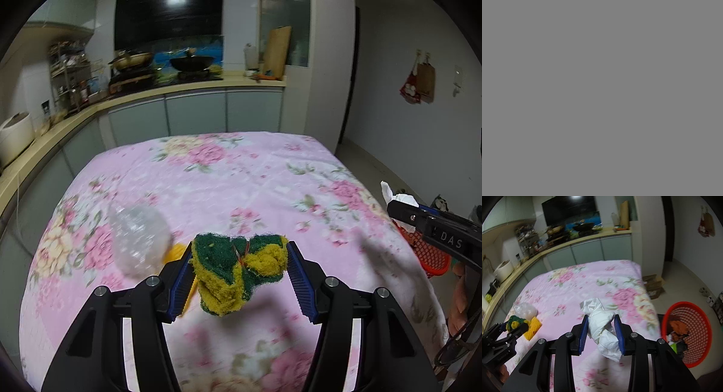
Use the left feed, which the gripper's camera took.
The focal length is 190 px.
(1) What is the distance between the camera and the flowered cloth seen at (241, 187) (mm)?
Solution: 311 mm
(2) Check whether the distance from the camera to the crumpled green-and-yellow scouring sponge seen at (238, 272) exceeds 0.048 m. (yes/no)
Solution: Yes
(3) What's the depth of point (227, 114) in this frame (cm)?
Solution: 107 cm
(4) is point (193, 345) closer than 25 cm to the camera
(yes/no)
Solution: Yes
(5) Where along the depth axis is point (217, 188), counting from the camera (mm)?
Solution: 306 mm
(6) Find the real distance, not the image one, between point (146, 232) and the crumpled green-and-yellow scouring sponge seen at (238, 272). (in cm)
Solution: 10 cm
